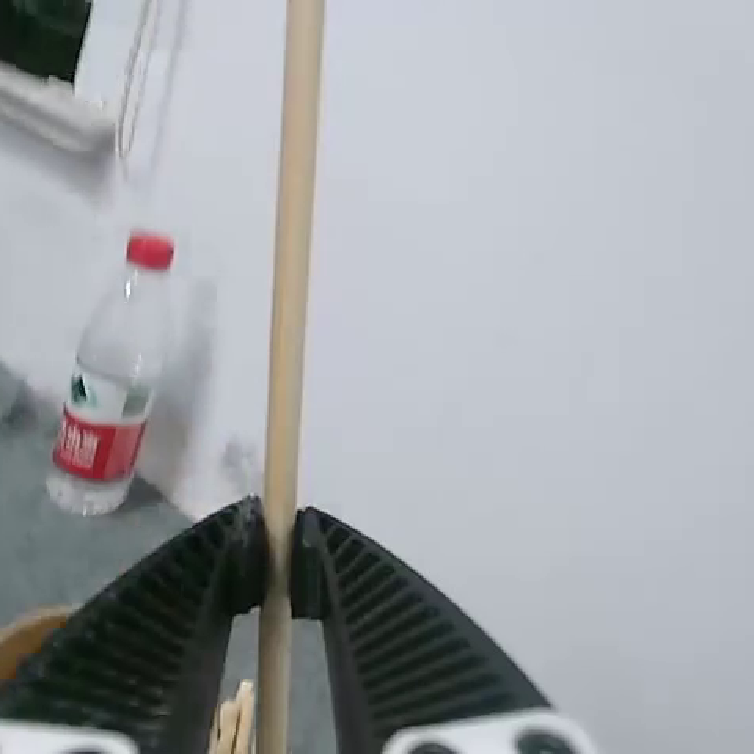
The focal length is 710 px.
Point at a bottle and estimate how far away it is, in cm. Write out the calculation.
Position in the image: (126, 333)
Endpoints: (76, 363), (156, 384)
Span in pixels = sqrt((156 - 76)^2 + (384 - 363)^2) = 83 px
Physical span ≈ 5.8 cm
Distance from the camera = focal length * physical span / span in pixels = 710 * 5.8 / 83 = 49.6 cm
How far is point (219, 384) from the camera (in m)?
0.552
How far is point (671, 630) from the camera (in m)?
0.409
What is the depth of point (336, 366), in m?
0.495
